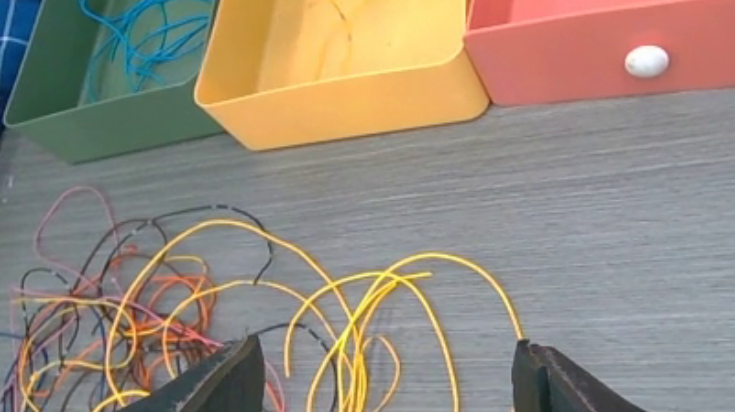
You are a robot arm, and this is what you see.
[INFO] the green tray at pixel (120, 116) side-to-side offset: 20cm to the left
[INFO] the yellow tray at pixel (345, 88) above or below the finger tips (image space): above
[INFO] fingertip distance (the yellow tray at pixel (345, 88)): 30cm
